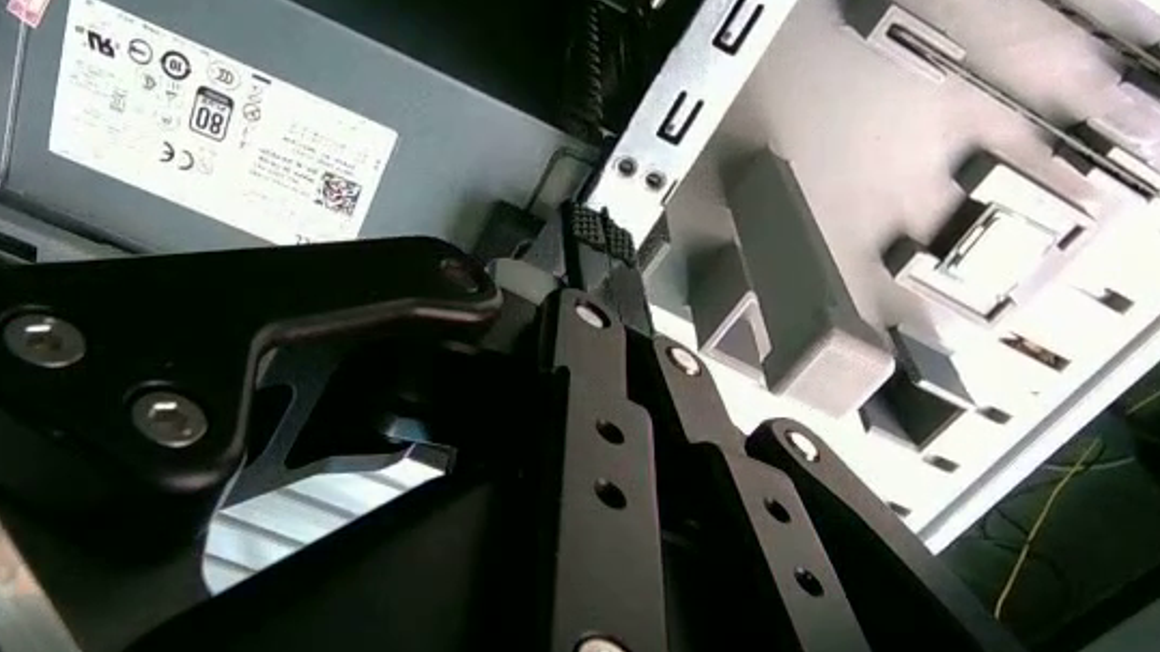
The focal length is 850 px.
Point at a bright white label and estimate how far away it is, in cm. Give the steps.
Location: (160, 112)
Opposite edges: (60, 69), (370, 204)
Span in the image = sqrt((370 - 60)**2 + (204 - 69)**2) = 338 px
Physical span ~ 7.8 cm
Distance = focal length * physical span / span in the image = 850 * 7.8 / 338 = 19.6 cm
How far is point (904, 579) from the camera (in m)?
0.100
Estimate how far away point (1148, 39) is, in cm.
32.9
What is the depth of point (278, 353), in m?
0.090
